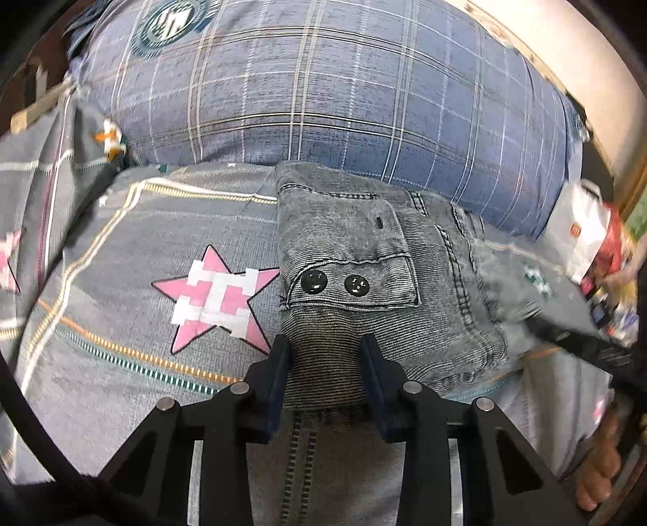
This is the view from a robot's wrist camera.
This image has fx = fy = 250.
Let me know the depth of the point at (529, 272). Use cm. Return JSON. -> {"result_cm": 32}
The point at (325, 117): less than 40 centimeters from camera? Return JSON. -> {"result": true}
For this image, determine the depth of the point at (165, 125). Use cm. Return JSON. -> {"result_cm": 28}
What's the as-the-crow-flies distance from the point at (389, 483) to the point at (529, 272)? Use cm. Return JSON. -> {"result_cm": 40}
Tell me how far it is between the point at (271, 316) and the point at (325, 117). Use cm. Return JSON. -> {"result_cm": 30}
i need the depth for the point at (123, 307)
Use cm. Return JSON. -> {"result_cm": 16}
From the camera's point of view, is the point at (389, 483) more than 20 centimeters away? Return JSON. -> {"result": false}
